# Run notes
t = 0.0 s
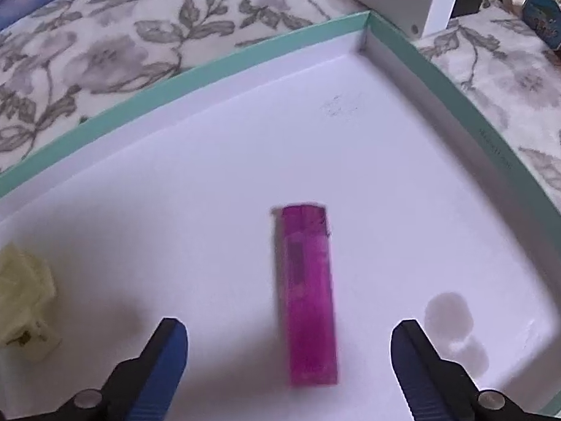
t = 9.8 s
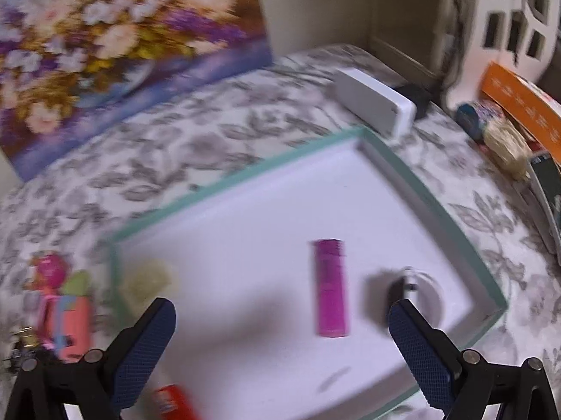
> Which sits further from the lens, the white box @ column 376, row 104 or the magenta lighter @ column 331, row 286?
white box
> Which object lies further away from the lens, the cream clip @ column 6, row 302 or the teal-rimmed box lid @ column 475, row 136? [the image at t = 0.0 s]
teal-rimmed box lid
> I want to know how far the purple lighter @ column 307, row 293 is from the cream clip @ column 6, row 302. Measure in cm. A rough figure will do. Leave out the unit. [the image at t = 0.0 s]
15
